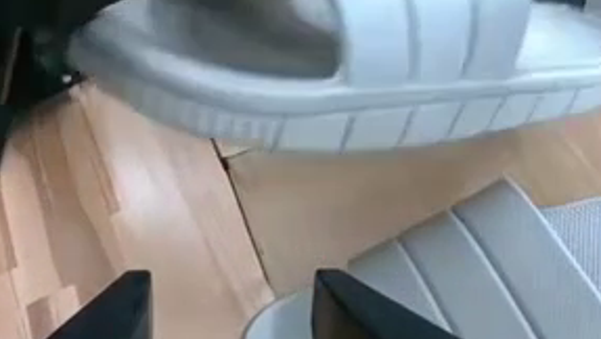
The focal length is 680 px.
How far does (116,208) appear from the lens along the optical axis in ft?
1.864

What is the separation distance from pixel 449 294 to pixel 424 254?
19 millimetres

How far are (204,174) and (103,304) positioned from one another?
49.4 centimetres

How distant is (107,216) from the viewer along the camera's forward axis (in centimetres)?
56.5

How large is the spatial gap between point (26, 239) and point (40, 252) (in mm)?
22

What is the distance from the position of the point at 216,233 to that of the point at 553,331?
333 millimetres

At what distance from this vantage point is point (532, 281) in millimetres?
253

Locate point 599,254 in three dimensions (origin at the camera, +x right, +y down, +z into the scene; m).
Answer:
(0.112, 0.033, 0.282)

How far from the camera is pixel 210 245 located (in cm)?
53.4

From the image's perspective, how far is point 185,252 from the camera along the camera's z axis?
0.533 meters

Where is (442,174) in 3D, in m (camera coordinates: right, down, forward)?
(0.069, 0.003, 0.359)

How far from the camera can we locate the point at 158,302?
509mm

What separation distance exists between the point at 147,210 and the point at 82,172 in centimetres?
8.4

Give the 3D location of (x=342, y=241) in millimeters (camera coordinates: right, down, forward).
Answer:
(19, 36, 346)

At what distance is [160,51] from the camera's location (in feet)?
0.627

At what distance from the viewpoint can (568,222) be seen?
29.0 cm

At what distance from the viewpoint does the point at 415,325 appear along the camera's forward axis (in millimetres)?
87
